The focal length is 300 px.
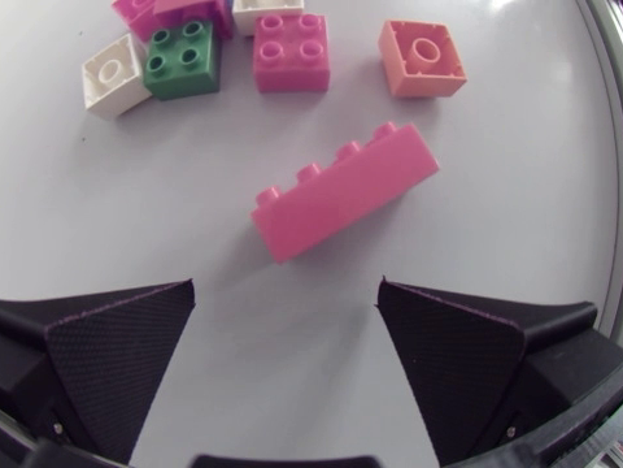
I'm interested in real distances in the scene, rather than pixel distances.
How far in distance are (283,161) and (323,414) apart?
117 mm

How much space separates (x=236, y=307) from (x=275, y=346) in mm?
24

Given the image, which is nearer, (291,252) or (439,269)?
(291,252)

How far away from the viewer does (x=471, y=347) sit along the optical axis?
0.193 feet

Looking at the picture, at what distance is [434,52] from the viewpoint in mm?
103

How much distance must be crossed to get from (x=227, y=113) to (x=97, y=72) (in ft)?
0.242

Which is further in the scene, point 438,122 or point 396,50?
point 438,122

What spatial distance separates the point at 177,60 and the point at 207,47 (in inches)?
0.56

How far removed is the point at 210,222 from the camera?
121 millimetres

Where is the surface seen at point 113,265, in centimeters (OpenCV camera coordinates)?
(-9.5, 1.7, 11.9)

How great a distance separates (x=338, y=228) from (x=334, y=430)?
104 millimetres

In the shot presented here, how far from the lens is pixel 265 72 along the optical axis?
10.2cm

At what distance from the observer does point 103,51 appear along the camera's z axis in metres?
0.096

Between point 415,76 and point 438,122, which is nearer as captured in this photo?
point 415,76

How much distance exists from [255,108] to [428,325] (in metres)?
0.110

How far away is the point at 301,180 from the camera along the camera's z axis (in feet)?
0.308

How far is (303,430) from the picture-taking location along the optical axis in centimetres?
12.2

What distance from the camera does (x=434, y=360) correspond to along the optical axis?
0.074 metres

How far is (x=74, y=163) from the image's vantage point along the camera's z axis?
118mm

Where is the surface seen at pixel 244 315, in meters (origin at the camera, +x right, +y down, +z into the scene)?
(-0.028, 0.035, 0.121)

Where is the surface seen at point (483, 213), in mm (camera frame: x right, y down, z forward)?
(83, -8, 124)
